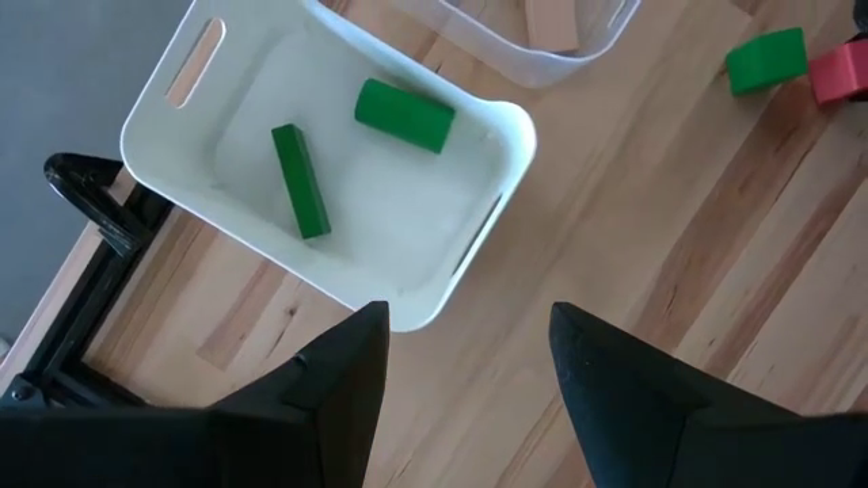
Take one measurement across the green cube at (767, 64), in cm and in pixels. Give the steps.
True span ~ 3.2 cm
Opposite edges: (760, 35), (773, 84)
Span in the image = sqrt((773 - 760)**2 + (84 - 35)**2) = 51 px
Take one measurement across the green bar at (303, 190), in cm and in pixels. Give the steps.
True span ~ 7.3 cm
Opposite edges: (284, 127), (316, 234)
Span in the image = sqrt((316 - 284)**2 + (234 - 127)**2) = 112 px
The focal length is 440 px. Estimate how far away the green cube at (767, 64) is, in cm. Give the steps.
Depth = focal length * true span / span in the image = 440 * 3.2 / 51 = 27.6 cm
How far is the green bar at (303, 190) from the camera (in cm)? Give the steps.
Depth = focal length * true span / span in the image = 440 * 7.3 / 112 = 28.7 cm
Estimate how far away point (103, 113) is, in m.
1.04
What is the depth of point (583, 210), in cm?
31.4
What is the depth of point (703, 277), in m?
0.32
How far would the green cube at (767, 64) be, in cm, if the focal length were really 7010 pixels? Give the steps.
Depth = focal length * true span / span in the image = 7010 * 3.2 / 51 = 439.8 cm
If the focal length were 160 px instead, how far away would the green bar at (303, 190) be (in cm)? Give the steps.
Depth = focal length * true span / span in the image = 160 * 7.3 / 112 = 10.4 cm
